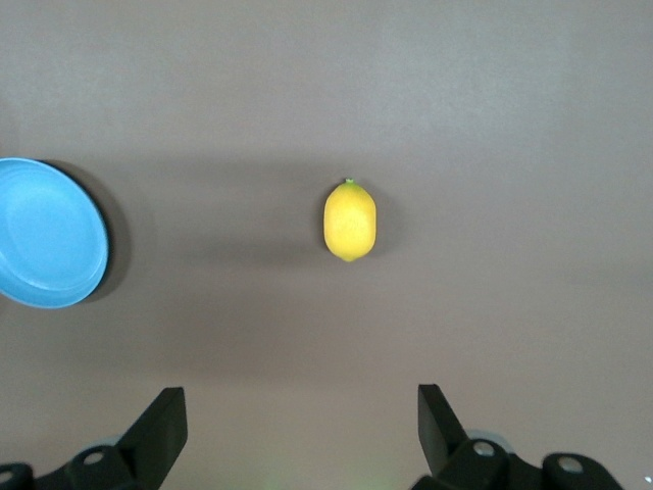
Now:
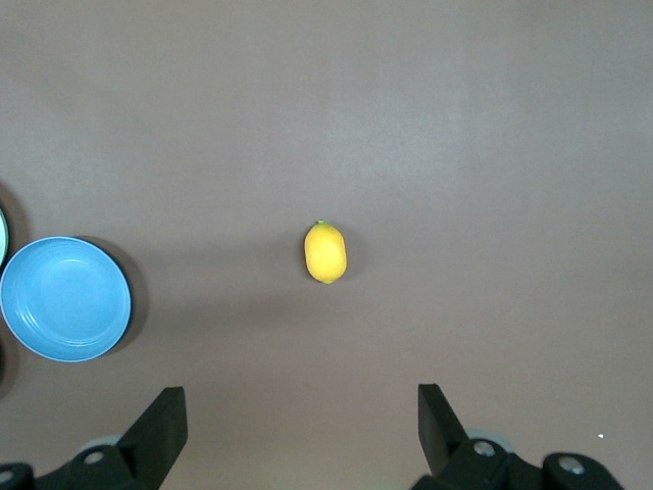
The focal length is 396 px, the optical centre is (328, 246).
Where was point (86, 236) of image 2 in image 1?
[57, 161]
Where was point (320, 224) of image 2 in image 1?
[349, 183]
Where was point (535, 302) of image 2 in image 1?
[606, 318]
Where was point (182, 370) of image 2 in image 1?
[166, 331]
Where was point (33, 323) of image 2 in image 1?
[1, 256]
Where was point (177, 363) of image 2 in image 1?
[161, 324]
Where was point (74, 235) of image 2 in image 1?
[43, 158]
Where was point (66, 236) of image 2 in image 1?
[33, 159]
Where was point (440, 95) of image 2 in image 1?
[543, 21]
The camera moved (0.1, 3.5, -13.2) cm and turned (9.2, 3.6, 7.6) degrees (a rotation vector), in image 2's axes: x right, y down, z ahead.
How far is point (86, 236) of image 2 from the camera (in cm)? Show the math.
Match in image 1: (57, 161)
Lens distortion: small
Without the rotation = (57, 161) rotated by (-9.2, -3.6, -7.6) degrees = (18, 262)
Shift in x = 18 - 86 = -68 px
Pixels from centre = 18 - 328 = -310 px
Depth = (focal length * move right - pixels from centre * move ahead) / shift = (396 * 0.1 - (-310) * (-13.2)) / (-68) = (39.6 - 4092) / (-68) = -4052.4 / (-68) = 59.6 cm
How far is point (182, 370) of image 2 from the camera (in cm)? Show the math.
Match in image 1: (166, 331)
Lens distortion: small
Without the rotation = (166, 331) rotated by (-9.2, -3.6, -7.6) degrees = (145, 429)
Shift in y = 429 - 370 = 59 px
Pixels from centre = 429 - 246 = 183 px
Depth = (focal length * move down - pixels from centre * move ahead) / shift = (396 * 3.5 - 183 * (-13.2)) / 59 = (1386 - (-2415.6)) / 59 = 3801.6 / 59 = 64.4 cm
